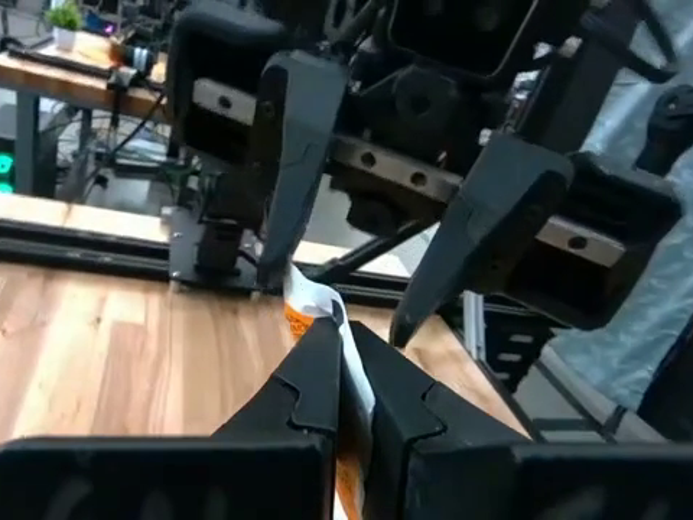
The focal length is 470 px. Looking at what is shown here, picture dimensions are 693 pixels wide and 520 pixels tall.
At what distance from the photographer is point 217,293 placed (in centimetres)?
60.3

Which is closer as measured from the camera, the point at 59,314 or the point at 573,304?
the point at 573,304

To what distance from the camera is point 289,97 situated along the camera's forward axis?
0.497ft

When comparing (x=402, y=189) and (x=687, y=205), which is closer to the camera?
(x=402, y=189)

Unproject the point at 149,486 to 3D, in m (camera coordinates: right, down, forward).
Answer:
(-0.015, 0.017, 0.034)

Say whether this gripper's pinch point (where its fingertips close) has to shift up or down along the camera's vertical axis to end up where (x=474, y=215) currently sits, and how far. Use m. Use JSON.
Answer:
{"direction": "up", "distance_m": 0.034}

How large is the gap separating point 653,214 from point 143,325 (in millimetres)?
482

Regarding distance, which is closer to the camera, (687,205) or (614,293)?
(614,293)

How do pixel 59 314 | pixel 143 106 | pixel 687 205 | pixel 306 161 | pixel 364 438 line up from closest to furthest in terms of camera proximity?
1. pixel 364 438
2. pixel 306 161
3. pixel 59 314
4. pixel 143 106
5. pixel 687 205

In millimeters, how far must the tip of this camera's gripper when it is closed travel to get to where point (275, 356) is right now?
445

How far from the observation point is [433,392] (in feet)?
0.239

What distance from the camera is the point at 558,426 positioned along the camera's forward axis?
2.012m

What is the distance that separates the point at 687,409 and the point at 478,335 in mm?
1897

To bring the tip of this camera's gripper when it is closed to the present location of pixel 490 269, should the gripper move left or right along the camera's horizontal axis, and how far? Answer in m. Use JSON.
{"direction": "right", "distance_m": 0.049}

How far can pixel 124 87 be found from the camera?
1.412 metres

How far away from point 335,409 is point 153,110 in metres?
1.548

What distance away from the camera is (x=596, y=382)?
7.608 feet

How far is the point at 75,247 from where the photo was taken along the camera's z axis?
56.5cm

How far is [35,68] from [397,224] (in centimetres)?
156.6

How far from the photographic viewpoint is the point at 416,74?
6.50 inches

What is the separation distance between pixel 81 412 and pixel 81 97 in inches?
50.68

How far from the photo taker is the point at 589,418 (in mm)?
2160

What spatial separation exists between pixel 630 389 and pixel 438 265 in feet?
8.013

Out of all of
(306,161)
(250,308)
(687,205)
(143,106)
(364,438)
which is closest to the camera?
(364,438)

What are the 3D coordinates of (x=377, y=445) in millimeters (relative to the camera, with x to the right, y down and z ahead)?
(5, 30, 75)

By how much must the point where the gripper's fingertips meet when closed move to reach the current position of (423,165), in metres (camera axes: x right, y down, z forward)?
(0.027, -0.054, 0.062)

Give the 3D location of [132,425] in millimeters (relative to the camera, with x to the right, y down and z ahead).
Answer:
(-187, 144, 391)
